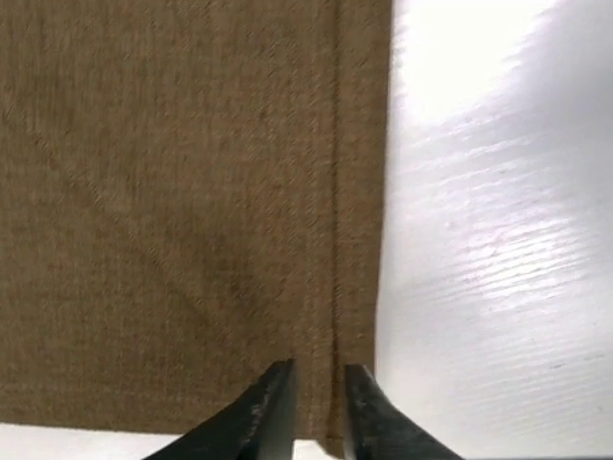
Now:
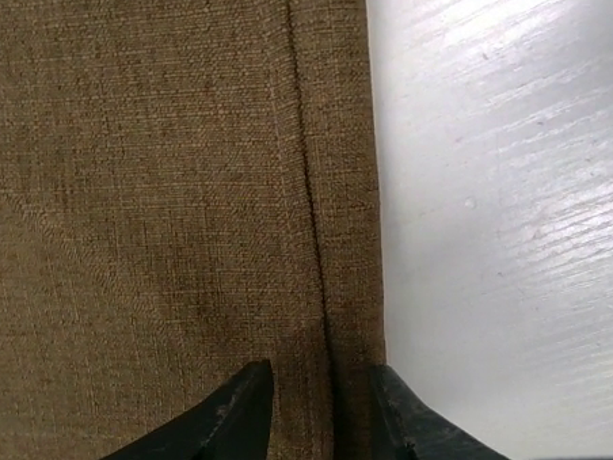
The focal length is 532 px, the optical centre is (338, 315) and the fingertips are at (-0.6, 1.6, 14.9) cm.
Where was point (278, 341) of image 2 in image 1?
[294, 318]
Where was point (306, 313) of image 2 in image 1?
[319, 297]
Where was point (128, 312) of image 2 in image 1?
[170, 286]
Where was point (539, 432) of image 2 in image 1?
[484, 406]
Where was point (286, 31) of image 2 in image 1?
[332, 86]
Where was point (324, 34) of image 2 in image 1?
[360, 93]
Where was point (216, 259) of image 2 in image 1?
[250, 249]
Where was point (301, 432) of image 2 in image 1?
[305, 392]
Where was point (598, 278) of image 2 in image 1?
[536, 289]
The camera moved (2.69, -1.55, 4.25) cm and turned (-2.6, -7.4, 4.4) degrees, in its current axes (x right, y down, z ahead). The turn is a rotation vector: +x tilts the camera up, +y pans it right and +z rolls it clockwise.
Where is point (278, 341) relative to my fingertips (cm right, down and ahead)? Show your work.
In image 1: (294, 318)
Lens distortion: small
Without the rotation = (294, 318) rotated by (2.6, 7.4, -4.4) degrees = (362, 295)
Disparity in x = 362 - 278 = 84 px
Pixels from centre = 362 - 338 = 24 px
Depth = (focal length × move right - pixels from centre × move ahead) / disparity = (532 × 2.69 - 24 × 4.25) / 84 = (1431.08 - 102) / 84 = 1329.08 / 84 = 15.8 cm
Right of the camera = (x - centre x) × depth / focal length = (278 - 338) × 15.8 / 532 = -1.8 cm
Down from the camera = (y - centre y) × depth / focal length = (341 - 315) × 15.8 / 532 = 0.8 cm
Offset = (right, down, depth) - fingertips = (-1.8, 0.8, 15.8) - (-0.6, 1.6, 14.9) = (-1.2, -0.8, 0.9) cm
Would the fingertips close on that exact spot? maybe
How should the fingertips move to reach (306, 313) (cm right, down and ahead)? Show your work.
In image 1: (319, 297)
Lens distortion: small
Without the rotation = (319, 297) rotated by (2.6, 7.4, -4.4) degrees = (386, 272)
Disparity in x = 386 - 306 = 80 px
Pixels from centre = 386 - 338 = 48 px
Depth = (focal length × move right - pixels from centre × move ahead) / disparity = (532 × 2.69 - 48 × 4.25) / 80 = (1431.08 - 204) / 80 = 1227.08 / 80 = 15.3 cm
Right of the camera = (x - centre x) × depth / focal length = (306 - 338) × 15.3 / 532 = -0.9 cm
Down from the camera = (y - centre y) × depth / focal length = (313 - 315) × 15.3 / 532 = -0.1 cm
Offset = (right, down, depth) - fingertips = (-0.9, -0.1, 15.3) - (-0.6, 1.6, 14.9) = (-0.3, -1.7, 0.4) cm
Would the fingertips close on that exact spot? no
